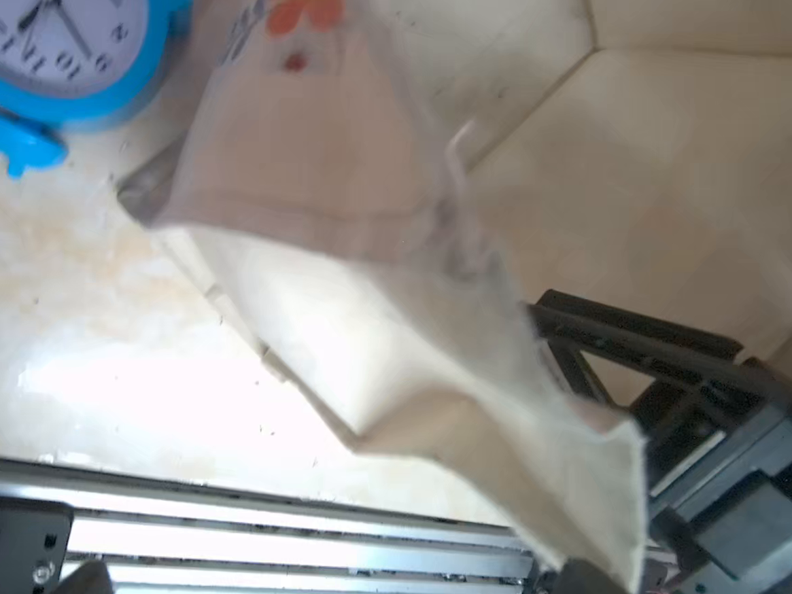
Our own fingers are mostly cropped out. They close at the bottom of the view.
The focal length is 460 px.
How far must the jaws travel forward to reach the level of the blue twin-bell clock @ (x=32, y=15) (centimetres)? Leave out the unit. 19.3
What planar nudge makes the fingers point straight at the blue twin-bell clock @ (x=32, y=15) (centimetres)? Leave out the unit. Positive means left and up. (14.1, 11.3)
